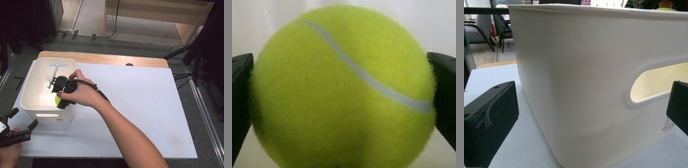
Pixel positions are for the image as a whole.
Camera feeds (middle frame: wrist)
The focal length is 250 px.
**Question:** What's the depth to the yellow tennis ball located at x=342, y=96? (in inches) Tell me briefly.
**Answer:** 3.0 inches.

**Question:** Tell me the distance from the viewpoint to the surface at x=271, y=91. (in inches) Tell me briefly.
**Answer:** About 3.2 inches.

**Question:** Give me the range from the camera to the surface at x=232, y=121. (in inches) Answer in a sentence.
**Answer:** That's 3.0 inches.

